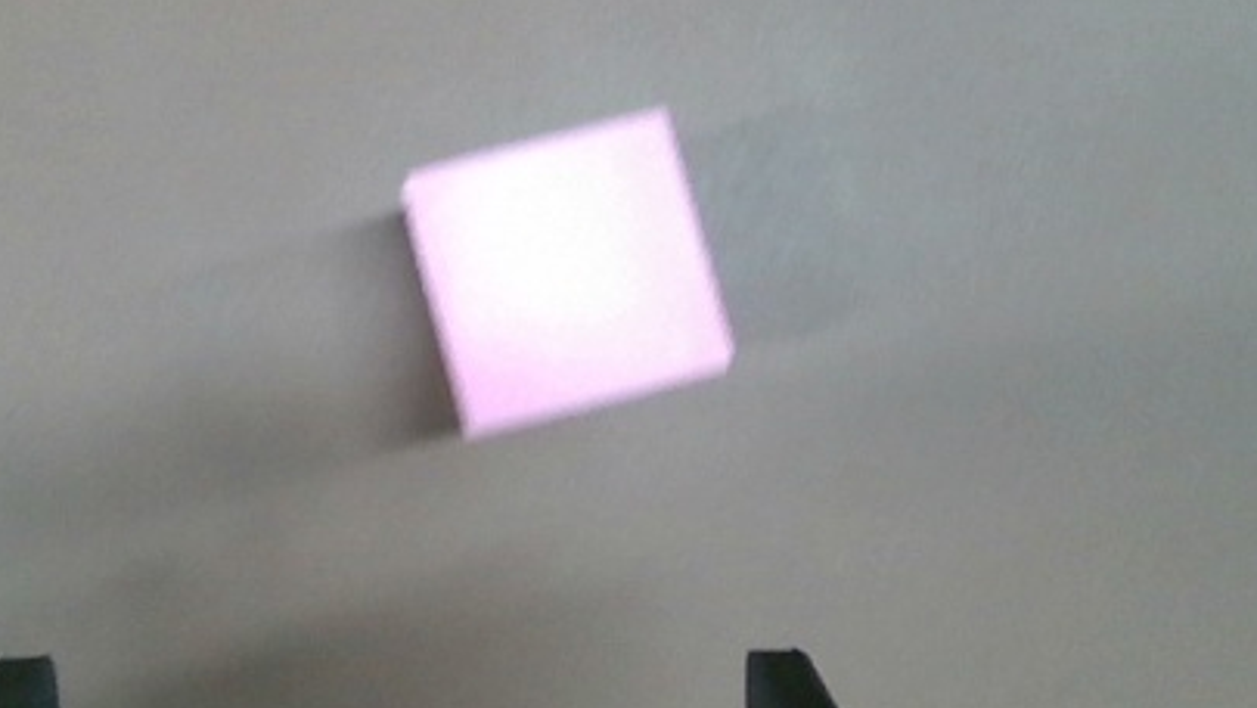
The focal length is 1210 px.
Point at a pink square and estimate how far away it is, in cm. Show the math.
Pixel: (563, 262)
Opposite edges: (433, 308), (702, 234)
Size in the image = √((702 - 433)² + (308 - 234)²) = 279 px
Actual size ≈ 6.3 cm
Depth = focal length × actual size / size in the image = 1210 × 6.3 / 279 = 27.3 cm
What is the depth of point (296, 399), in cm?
32.0
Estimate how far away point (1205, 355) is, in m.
0.33
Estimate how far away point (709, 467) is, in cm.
32.1
